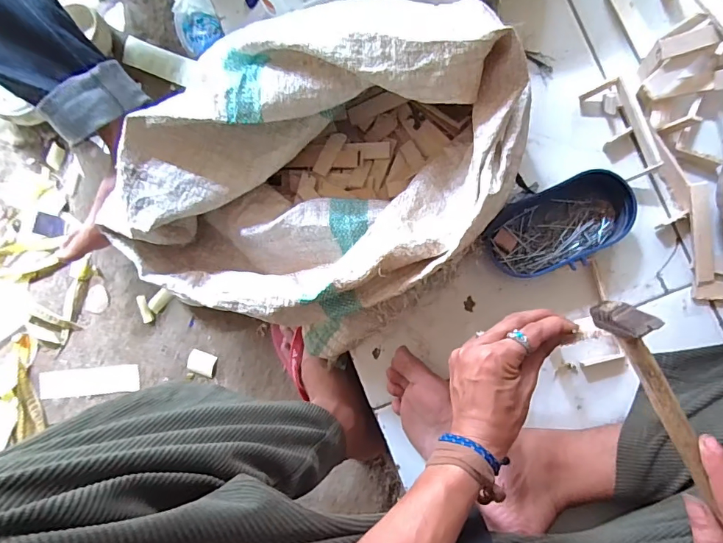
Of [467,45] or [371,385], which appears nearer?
[467,45]

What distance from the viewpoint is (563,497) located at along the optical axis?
16.69 inches

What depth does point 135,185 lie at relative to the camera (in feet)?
1.53

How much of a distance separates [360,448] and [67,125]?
1.786 ft

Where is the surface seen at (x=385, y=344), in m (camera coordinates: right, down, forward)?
(0.031, 0.089, 0.537)

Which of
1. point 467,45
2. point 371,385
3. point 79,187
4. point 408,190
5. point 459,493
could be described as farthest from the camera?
point 79,187

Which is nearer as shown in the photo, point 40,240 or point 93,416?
point 93,416

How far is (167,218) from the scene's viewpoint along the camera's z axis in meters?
0.47

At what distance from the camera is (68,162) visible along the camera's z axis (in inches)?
31.90

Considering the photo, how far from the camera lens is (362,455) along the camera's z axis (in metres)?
0.56

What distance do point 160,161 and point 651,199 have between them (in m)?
0.53

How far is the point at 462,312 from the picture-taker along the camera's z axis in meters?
0.52

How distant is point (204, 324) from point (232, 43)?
41.4cm

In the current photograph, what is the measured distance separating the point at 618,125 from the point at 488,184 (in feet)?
0.75

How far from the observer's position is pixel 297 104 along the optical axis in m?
0.44

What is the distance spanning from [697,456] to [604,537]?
123mm

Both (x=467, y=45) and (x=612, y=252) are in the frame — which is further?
(x=612, y=252)

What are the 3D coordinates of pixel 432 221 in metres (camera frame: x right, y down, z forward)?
(0.070, -0.047, 0.431)

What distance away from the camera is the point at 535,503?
1.386ft

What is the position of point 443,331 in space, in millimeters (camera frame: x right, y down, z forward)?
(100, 72, 524)

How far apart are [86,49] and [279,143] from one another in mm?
314

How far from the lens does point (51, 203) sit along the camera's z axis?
83.7 centimetres

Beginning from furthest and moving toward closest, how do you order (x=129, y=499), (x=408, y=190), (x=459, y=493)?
(x=408, y=190), (x=459, y=493), (x=129, y=499)
